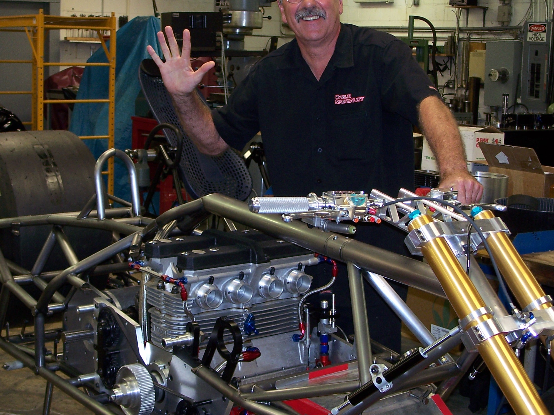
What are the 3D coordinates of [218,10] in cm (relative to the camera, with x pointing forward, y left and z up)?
(702, 54, 182)

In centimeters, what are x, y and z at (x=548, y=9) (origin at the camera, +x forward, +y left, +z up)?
(946, -327, 240)

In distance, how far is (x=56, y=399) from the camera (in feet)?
11.7

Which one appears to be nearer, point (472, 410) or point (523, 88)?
point (472, 410)

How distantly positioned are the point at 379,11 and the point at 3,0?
216 inches

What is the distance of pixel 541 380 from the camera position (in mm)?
3072

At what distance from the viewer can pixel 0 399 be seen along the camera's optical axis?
3.55m

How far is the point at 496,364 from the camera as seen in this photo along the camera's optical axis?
1210mm

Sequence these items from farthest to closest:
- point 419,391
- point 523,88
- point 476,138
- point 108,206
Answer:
1. point 523,88
2. point 476,138
3. point 108,206
4. point 419,391

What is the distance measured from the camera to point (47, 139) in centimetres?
337

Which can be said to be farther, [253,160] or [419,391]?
[253,160]

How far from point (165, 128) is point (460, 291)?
1.65 metres

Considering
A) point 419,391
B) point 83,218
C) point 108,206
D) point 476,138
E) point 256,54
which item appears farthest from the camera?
point 256,54

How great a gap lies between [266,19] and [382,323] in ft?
35.5

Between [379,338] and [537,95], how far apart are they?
734 cm

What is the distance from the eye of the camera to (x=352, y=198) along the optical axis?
5.02 ft

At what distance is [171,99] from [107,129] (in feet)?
18.0

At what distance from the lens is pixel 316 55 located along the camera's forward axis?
233 centimetres

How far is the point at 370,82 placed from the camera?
2268 millimetres

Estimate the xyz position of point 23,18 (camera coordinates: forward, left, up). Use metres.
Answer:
(6.89, 2.32, 1.73)

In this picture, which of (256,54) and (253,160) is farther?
(256,54)

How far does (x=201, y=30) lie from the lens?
6.77 metres

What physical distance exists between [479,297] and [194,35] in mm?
5836
